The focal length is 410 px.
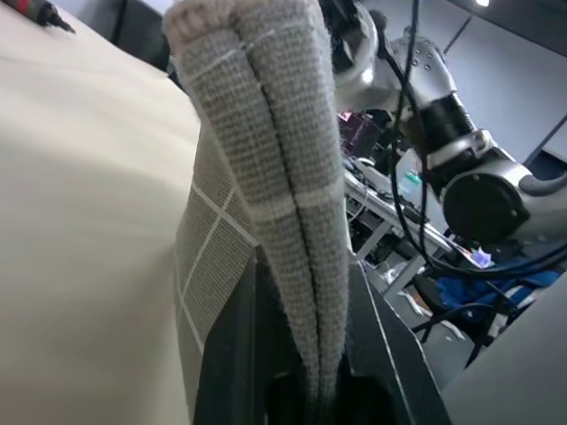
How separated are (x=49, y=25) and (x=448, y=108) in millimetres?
557

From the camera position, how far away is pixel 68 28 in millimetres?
608

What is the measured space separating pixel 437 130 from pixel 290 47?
326mm

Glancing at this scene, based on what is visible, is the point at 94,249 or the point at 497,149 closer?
the point at 94,249

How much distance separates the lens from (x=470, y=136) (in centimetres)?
35.7

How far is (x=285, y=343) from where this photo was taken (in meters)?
0.061

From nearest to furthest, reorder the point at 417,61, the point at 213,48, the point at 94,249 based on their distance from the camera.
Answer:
the point at 213,48 < the point at 94,249 < the point at 417,61

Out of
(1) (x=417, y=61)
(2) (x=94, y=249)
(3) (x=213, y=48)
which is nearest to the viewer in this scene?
(3) (x=213, y=48)

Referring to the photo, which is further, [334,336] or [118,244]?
[118,244]

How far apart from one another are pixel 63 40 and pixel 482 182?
1.908ft

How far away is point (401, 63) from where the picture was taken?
31.1 cm

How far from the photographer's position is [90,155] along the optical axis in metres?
0.299

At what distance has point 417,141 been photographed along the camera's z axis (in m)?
0.364

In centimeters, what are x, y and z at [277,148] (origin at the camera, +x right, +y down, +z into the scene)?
(-0.1, -0.9, 5.9)

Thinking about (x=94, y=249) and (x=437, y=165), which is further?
(x=437, y=165)

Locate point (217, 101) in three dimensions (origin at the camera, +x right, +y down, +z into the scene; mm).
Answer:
(-9, -15, 57)

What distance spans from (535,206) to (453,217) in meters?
0.061

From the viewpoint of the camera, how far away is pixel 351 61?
0.913 ft

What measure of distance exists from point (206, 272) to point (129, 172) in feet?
0.736

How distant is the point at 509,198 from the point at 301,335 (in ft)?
1.096

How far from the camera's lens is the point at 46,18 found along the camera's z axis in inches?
21.36

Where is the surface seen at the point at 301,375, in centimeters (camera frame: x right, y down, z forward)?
(0.3, 2.3, 5.8)

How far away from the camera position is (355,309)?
68 millimetres
